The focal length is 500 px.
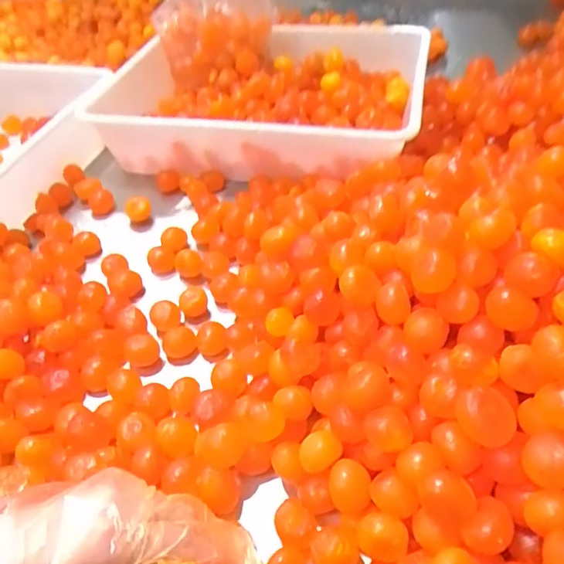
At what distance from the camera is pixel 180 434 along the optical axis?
39.8 centimetres

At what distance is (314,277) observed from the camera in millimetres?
423

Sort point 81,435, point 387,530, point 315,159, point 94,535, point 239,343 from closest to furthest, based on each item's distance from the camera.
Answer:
point 94,535 → point 387,530 → point 81,435 → point 239,343 → point 315,159

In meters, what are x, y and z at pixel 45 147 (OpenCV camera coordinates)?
(-0.294, -0.168, 0.624)

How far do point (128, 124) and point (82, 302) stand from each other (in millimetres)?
235

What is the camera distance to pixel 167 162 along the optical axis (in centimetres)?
68.4

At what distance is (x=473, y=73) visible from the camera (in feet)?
2.47

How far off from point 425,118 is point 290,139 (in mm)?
198

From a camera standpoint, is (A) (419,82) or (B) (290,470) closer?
(B) (290,470)

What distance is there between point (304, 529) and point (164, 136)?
18.47 inches

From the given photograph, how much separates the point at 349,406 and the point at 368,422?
0.056ft

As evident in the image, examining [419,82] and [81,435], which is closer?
[81,435]

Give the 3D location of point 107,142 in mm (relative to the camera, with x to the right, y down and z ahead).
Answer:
(-235, -188, 674)

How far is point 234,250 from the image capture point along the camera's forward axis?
54.8 centimetres

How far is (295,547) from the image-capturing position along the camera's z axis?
33.1cm

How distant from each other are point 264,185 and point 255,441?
334 millimetres

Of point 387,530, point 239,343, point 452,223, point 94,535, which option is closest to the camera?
point 94,535

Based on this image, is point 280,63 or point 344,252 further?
point 280,63

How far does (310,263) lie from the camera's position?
0.43 m

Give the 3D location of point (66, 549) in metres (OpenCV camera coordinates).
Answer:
(-0.099, 0.124, 0.232)

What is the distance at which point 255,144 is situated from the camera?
59.7 centimetres

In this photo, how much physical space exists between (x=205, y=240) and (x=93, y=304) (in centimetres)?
14.3

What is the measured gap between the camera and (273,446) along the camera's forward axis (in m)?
0.37
